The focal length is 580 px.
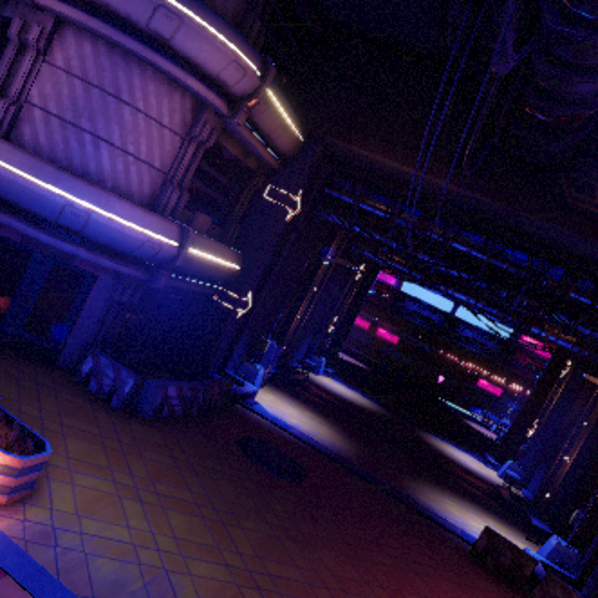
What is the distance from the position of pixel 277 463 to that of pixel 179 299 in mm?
6527

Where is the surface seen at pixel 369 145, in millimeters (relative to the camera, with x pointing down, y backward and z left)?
(-4789, -18424, -2043)

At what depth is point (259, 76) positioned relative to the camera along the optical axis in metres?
14.3

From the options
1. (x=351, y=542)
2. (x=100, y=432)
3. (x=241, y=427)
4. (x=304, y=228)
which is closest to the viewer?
(x=100, y=432)

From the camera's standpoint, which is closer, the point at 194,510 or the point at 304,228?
the point at 194,510

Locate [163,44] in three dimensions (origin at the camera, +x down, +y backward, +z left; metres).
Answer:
(-5.68, -12.45, 3.07)

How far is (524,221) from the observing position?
18.5m

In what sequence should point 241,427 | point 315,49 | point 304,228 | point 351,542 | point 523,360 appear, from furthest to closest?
point 523,360 → point 304,228 → point 315,49 → point 241,427 → point 351,542

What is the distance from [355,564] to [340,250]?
1911 centimetres

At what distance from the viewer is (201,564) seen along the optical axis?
9363mm

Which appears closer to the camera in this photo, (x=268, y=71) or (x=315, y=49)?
(x=268, y=71)

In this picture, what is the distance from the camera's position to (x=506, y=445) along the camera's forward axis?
1783 inches

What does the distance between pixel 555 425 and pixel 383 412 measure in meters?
8.74

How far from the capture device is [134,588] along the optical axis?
7.88m

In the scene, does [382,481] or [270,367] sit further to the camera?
[270,367]

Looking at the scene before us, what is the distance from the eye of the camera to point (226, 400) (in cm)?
1853

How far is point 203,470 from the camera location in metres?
13.0

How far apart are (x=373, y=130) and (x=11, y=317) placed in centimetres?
1209

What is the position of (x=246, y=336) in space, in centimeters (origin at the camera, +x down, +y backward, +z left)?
(155, -2367, 230)

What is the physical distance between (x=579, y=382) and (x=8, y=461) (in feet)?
104

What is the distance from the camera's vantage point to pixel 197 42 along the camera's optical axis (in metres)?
12.5

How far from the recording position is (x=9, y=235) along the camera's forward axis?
42.5 ft

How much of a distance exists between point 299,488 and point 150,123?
9869mm
